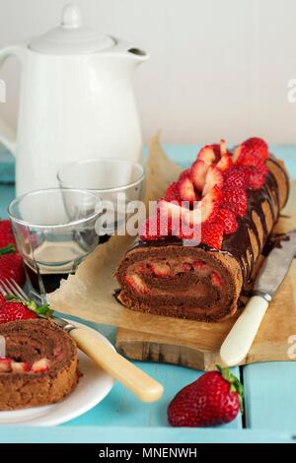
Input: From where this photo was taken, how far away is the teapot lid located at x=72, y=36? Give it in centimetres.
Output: Along the camera's viewing axis, the teapot lid located at x=72, y=36 is 111.7 cm out.
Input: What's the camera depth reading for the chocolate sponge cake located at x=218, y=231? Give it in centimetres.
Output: From where the picture was taken, the chocolate sponge cake located at x=218, y=231 is about 100.2 cm away.
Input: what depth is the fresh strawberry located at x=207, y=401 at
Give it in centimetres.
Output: From where the picture was taken, the fresh strawberry located at x=207, y=401 is about 85.7 cm away.
